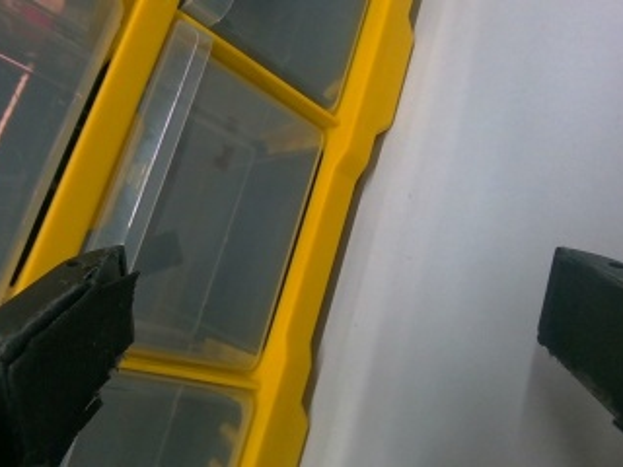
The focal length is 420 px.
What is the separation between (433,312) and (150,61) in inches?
5.25

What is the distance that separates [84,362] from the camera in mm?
71

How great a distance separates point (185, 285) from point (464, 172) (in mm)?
117

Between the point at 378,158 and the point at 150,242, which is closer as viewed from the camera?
the point at 150,242

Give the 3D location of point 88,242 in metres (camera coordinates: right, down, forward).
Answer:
(-0.071, 0.003, 0.131)

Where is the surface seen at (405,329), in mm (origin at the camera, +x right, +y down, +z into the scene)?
(36, 37, 163)

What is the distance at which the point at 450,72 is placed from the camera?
0.625 ft

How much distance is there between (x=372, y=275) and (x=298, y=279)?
3.2 centimetres

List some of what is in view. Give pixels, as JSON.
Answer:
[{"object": "clear bottom drawer", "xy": [207, 234]}]

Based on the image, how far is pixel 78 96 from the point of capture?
0.134 meters

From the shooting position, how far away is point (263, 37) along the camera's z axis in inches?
6.95

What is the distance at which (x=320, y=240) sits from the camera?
18.7cm

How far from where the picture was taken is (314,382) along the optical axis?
0.617ft

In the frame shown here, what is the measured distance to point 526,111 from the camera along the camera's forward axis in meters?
0.156

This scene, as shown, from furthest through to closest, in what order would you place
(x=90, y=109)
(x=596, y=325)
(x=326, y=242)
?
(x=326, y=242), (x=90, y=109), (x=596, y=325)

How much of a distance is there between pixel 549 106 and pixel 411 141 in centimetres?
5.8

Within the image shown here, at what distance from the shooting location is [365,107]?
0.636 feet

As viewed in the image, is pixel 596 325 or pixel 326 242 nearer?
pixel 596 325
